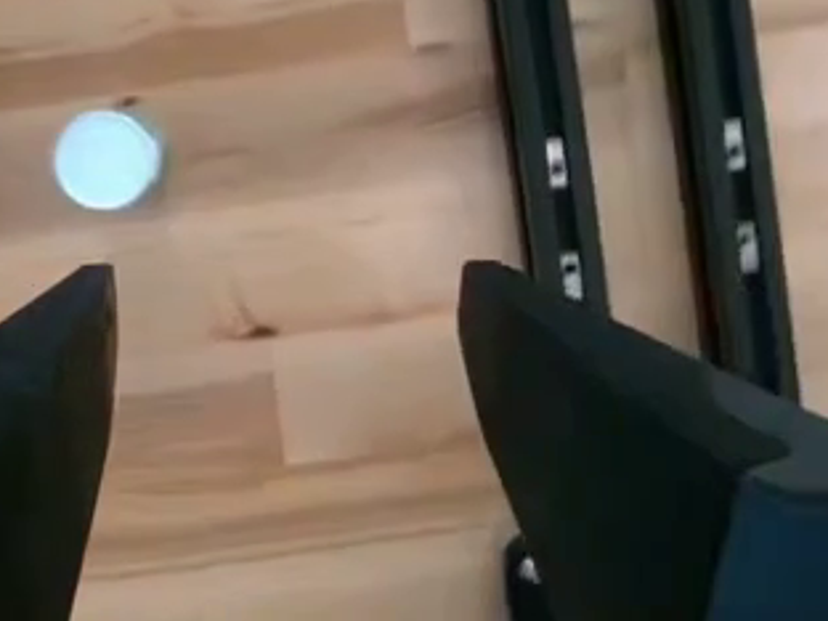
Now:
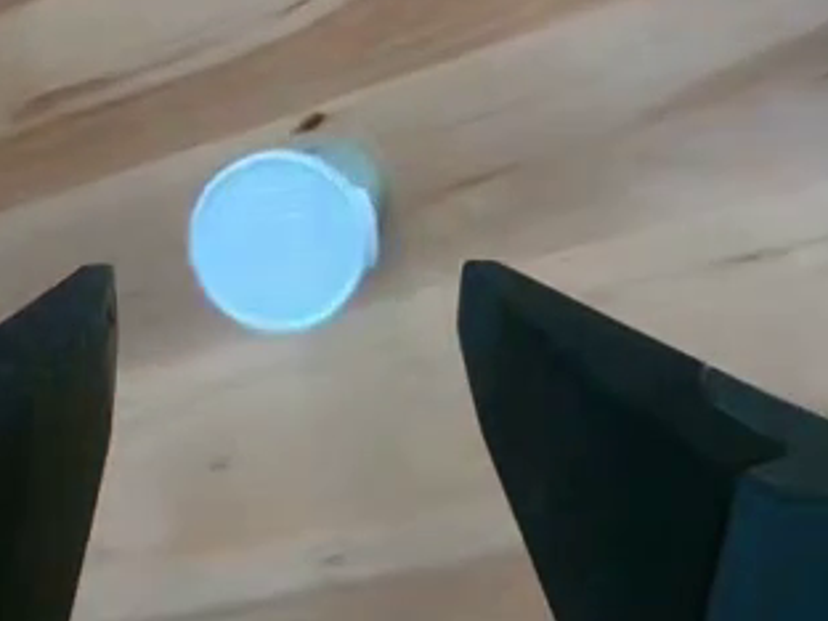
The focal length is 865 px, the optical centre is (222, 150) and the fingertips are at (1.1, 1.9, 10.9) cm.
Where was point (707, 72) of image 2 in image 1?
[358, 112]
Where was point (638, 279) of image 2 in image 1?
[303, 227]
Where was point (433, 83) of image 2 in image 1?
[207, 90]
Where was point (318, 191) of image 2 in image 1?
[131, 137]
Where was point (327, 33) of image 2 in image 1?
[147, 47]
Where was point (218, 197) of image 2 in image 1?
[68, 133]
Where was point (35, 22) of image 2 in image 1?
out of view
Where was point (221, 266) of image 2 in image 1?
[72, 171]
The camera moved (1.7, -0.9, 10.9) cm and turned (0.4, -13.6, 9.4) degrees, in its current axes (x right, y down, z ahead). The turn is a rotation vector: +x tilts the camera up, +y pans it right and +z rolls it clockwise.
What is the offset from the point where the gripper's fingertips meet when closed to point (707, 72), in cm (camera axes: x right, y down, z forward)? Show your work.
In image 1: (358, 112)
Lens distortion: small
Corrected for the turn = (358, 112) rotated by (-0.4, 13.6, -9.4) degrees = (571, 75)
Disparity in x = 571 - 707 = -136 px
Pixels from centre = 571 - 222 = 349 px
Depth = (focal length * move right - pixels from centre * move ahead) / disparity = (865 * 1.7 - 349 * 10.9) / (-136) = (1470.5 - 3804.1) / (-136) = -2333.6 / (-136) = 17.2 cm
Right of the camera = (x - centre x) * depth / focal length = (707 - 222) * 17.2 / 865 = 9.6 cm
Down from the camera = (y - centre y) * depth / focal length = (72 - 150) * 17.2 / 865 = -1.6 cm
From the fingertips = (right, down, depth) - fingertips = (9.6, -1.6, 17.2) - (1.1, 1.9, 10.9) = (8.5, -3.5, 6.3) cm
Would the fingertips close on that exact spot? no
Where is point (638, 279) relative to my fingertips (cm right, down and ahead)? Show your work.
In image 1: (303, 227)
Lens distortion: small
Corrected for the turn = (303, 227) rotated by (-0.4, 13.6, -9.4) degrees = (531, 205)
Disparity in x = 531 - 638 = -107 px
Pixels from centre = 531 - 222 = 309 px
Depth = (focal length * move right - pixels from centre * move ahead) / disparity = (865 * 1.7 - 309 * 10.9) / (-107) = (1470.5 - 3368.1) / (-107) = -1897.6 / (-107) = 17.7 cm
Right of the camera = (x - centre x) * depth / focal length = (638 - 222) * 17.7 / 865 = 8.5 cm
Down from the camera = (y - centre y) * depth / focal length = (279 - 150) * 17.7 / 865 = 2.6 cm
From the fingertips = (right, down, depth) - fingertips = (8.5, 2.6, 17.7) - (1.1, 1.9, 10.9) = (7.4, 0.7, 6.8) cm
Would the fingertips close on that exact spot? no
